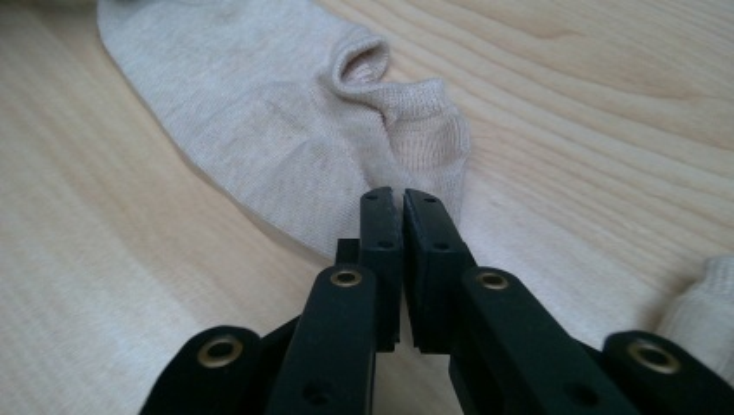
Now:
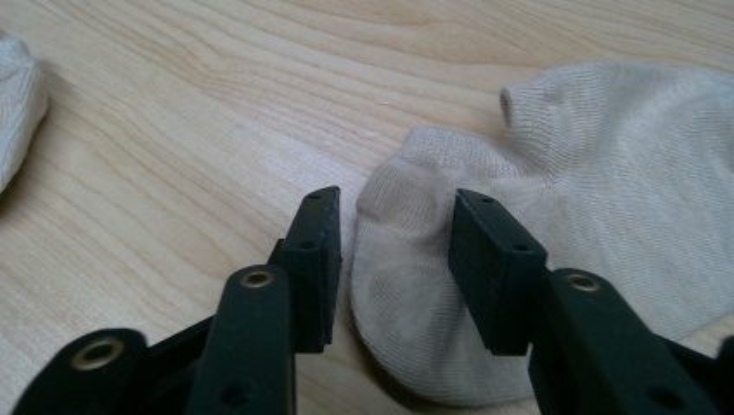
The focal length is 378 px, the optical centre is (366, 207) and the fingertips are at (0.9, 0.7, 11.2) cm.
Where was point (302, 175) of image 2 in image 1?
[574, 273]
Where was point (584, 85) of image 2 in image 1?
out of view
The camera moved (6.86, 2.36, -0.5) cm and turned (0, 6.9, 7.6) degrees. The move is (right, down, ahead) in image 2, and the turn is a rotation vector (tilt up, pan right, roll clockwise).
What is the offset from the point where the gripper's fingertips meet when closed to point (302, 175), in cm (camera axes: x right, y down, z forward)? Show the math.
Match in image 1: (574, 273)
Lens distortion: small
Corrected for the turn = (574, 273) rotated by (0, -6.9, -7.6) degrees = (525, 246)
Parallax in x = 525 - 302 = 223 px
Pixels from centre = 525 - 366 = 159 px
Depth = (focal length * move right - pixels from centre * move ahead) / parallax = (378 * 6.86 - 159 * (-0.5)) / 223 = (2593.08 - (-79.5)) / 223 = 2672.58 / 223 = 12.0 cm
Right of the camera = (x - centre x) * depth / focal length = (302 - 366) * 12.0 / 378 = -2.0 cm
Down from the camera = (y - centre y) * depth / focal length = (175 - 207) * 12.0 / 378 = -1.0 cm
From the fingertips = (right, down, depth) - fingertips = (-2.0, -1.0, 12.0) - (0.9, 0.7, 11.2) = (-2.9, -1.7, 0.8) cm
Is that point where the fingertips would close? maybe
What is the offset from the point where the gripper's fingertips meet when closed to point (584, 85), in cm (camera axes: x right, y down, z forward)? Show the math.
Match in image 1: out of view, so can't triangulate
Depth ≈ 12.2 cm
Right of the camera = (x - centre x) * depth / focal length = (584 - 366) * 12.2 / 378 = 7.0 cm
Down from the camera = (y - centre y) * depth / focal length = (85 - 207) * 12.2 / 378 = -3.9 cm
From the fingertips = (right, down, depth) - fingertips = (7.0, -3.9, 12.2) - (0.9, 0.7, 11.2) = (6.1, -4.6, 1.0) cm
Is that point where the fingertips would close? no
